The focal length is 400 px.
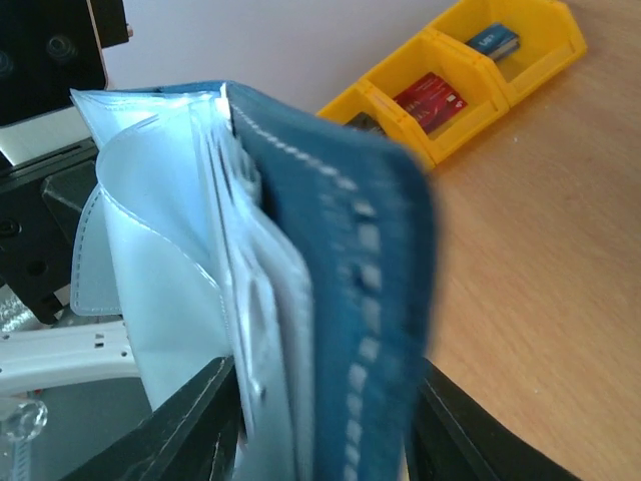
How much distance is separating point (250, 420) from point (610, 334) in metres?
0.427

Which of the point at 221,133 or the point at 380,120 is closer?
the point at 221,133

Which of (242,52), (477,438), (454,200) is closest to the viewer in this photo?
(477,438)

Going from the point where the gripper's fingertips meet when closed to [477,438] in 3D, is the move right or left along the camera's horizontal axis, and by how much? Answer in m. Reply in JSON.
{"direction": "right", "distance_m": 0.023}

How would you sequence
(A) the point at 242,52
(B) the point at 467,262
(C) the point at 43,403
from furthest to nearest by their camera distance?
(C) the point at 43,403 > (A) the point at 242,52 > (B) the point at 467,262

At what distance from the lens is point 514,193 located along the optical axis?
0.488 meters

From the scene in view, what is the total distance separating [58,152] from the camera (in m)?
0.147

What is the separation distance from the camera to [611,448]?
1.130 ft

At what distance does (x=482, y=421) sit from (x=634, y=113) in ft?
1.854

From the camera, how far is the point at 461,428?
0.060m

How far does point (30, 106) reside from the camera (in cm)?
13.0

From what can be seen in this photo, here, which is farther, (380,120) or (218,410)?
(380,120)

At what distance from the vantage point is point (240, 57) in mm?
571

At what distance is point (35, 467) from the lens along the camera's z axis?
631 millimetres

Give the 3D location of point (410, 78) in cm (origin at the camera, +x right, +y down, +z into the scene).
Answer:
(14.7, -25.3, 62.5)

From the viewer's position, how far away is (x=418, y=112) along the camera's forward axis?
0.606 m

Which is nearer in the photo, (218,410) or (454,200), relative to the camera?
(218,410)

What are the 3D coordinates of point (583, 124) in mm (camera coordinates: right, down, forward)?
(332, -141, 487)

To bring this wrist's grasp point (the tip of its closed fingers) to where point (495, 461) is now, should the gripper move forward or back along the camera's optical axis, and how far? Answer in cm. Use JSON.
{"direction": "back", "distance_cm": 4.3}

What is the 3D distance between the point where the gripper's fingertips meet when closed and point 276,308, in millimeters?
29

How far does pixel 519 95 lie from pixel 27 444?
93.8cm

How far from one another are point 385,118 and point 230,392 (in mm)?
528

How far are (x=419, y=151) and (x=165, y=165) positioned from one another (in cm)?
46.8

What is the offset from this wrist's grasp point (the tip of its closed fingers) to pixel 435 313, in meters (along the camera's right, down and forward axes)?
(0.139, 0.056, 0.372)

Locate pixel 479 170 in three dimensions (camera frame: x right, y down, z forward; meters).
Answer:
(0.215, -0.089, 0.523)

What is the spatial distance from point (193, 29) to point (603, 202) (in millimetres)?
548

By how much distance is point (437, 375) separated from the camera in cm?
7.8
